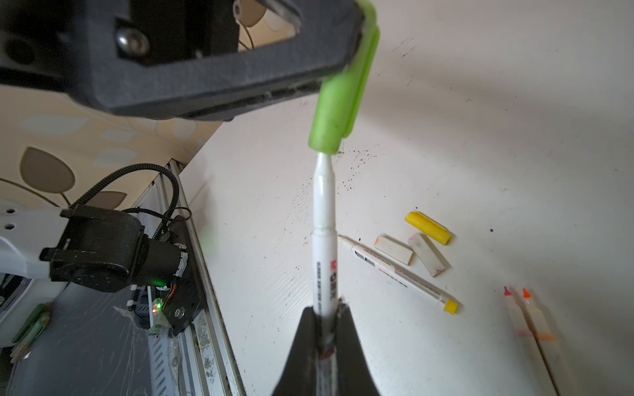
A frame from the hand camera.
[request] In the actual world, point (529,243) is how far from the white pen at (324,240)? Roughly is fine.
[reply] 19 centimeters
[request] camera to point (413,171) distance pls
Roughly is fine.
[reply] 25 centimeters
[request] I'm trying to tell which is farther from the camera, point (529,243) or the green pen cap at (339,113).
[reply] Point (529,243)
[request] Please compute the straight-line distance between point (108,71) and the green pen cap at (339,113). Roughly is fine.
[reply] 7 centimeters
[request] Would you say the white pen at (324,240) lies more than 18 centimeters from where the camera is? Write 1 for yes and 0 for no.
[reply] 0
[request] how far away is point (108,71) from the camera in this shot
Roughly is fine.
[reply] 6 centimeters
